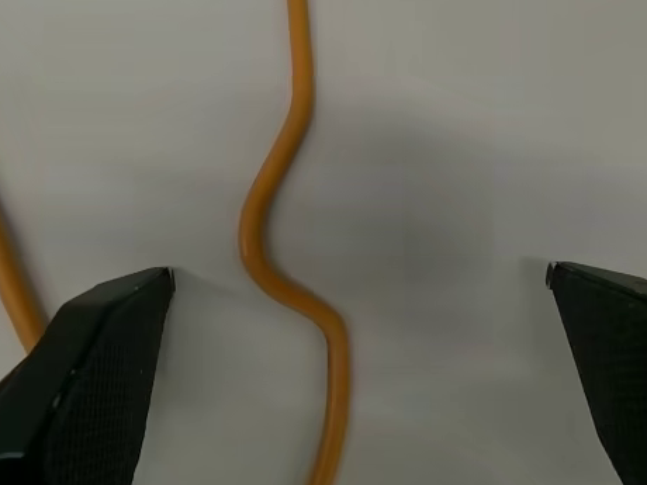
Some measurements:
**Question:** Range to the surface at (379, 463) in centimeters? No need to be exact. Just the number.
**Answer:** 11

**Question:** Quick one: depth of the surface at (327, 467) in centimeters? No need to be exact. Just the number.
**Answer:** 11

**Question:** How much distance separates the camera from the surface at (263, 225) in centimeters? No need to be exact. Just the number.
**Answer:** 11

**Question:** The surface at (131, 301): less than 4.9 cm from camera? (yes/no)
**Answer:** No

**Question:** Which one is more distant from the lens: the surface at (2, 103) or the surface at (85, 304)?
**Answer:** surface at (2, 103)

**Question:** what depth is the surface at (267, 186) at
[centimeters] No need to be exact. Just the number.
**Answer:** 11

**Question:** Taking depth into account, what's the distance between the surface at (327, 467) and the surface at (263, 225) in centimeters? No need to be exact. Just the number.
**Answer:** 5

